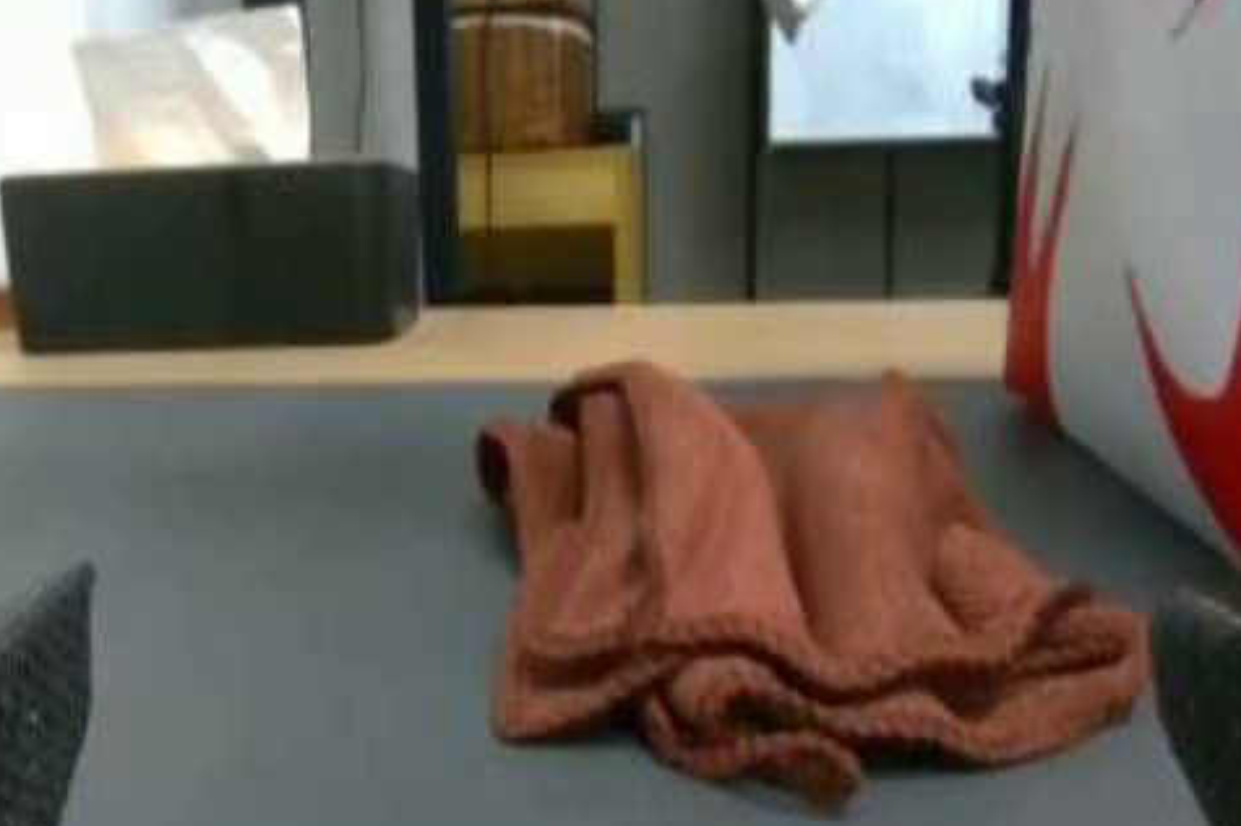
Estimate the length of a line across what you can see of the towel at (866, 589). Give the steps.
Actual span ≈ 12.5 cm
Opposite edges: (523, 579), (1096, 597)
Apparent span = √((1096 - 523)² + (597 - 579)²) = 573 px
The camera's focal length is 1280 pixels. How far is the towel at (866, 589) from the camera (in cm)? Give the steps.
Distance from the camera = focal length · actual span / apparent span = 1280 · 12.5 / 573 = 27.9 cm
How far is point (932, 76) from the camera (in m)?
2.211
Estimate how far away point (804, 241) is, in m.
2.544
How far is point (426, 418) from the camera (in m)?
0.551
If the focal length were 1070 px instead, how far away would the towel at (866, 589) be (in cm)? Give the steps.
Distance from the camera = focal length · actual span / apparent span = 1070 · 12.5 / 573 = 23.3 cm
